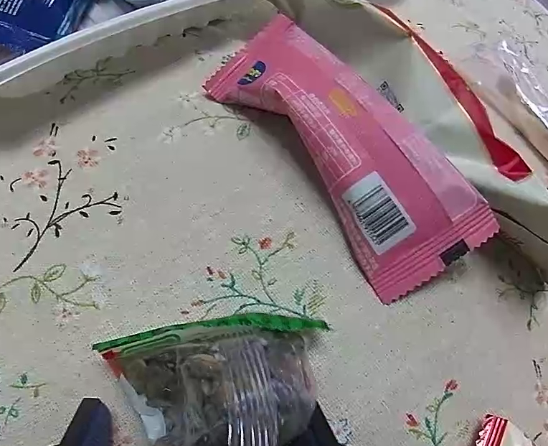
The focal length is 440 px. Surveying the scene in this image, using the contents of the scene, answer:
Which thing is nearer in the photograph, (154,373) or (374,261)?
(154,373)

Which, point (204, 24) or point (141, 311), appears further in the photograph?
point (204, 24)

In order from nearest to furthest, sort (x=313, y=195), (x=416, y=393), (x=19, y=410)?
(x=19, y=410)
(x=416, y=393)
(x=313, y=195)

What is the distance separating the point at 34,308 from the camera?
12.5 cm

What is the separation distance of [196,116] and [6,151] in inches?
3.12

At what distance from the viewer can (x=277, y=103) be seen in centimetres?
15.6

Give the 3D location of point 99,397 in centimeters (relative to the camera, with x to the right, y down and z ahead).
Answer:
(-5.0, 5.0, 11.5)

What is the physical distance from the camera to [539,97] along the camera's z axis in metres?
0.220

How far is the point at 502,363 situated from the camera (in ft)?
0.461

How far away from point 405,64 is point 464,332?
10.0 centimetres

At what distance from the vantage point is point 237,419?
9.0cm

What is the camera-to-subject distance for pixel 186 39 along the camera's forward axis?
0.657 ft

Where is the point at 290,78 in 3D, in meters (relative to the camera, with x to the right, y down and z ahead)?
(0.007, -0.052, 0.154)

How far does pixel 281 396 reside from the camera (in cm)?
9.9

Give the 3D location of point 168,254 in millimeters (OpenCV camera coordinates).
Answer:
(-35, 10, 143)

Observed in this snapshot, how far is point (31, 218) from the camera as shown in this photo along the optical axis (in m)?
0.142

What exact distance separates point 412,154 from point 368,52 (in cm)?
5.4

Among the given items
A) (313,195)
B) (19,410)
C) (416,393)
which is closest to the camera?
(19,410)

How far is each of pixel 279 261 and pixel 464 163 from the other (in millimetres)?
79

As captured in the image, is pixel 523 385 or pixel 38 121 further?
pixel 38 121

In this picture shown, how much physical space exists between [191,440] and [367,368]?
0.066 meters

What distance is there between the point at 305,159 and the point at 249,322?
0.254 ft

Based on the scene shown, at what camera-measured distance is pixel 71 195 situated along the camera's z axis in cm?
14.9
